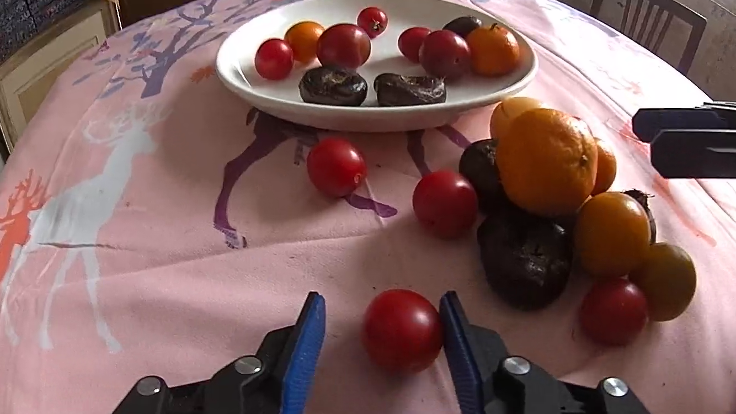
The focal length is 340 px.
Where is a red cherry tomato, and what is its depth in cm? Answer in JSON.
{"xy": [335, 164], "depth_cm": 16.0}
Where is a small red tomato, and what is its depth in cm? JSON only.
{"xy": [402, 334], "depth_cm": 10.2}
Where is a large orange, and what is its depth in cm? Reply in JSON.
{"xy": [546, 154], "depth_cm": 11.5}
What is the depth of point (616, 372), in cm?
10.4
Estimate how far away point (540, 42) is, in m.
0.33
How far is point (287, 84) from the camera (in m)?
0.24
